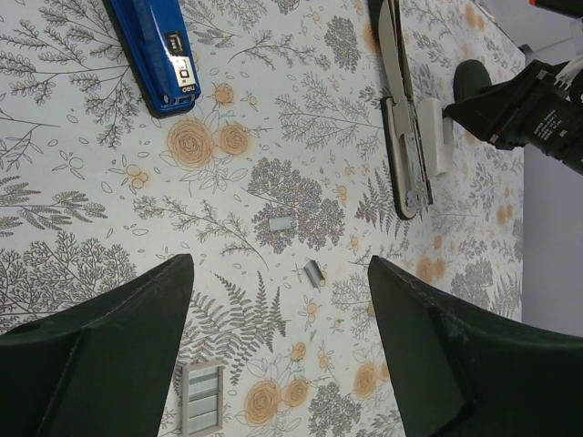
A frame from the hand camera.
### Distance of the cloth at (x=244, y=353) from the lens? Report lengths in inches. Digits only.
12.4

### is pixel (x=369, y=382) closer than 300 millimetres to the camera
No

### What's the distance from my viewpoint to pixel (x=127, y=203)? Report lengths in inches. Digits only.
10.1

